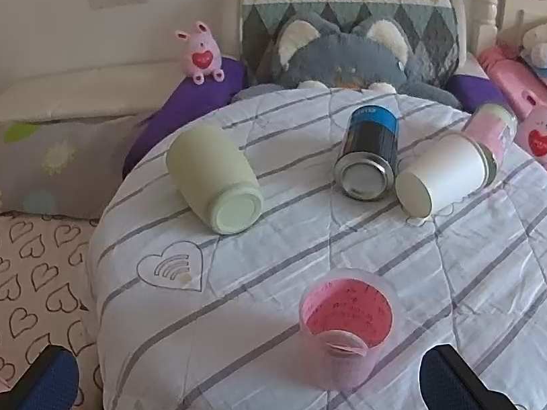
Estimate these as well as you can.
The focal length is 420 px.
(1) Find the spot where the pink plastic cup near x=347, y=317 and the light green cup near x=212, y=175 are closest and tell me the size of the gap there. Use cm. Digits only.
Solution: 13
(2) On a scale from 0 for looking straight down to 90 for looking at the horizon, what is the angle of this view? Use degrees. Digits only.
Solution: 50
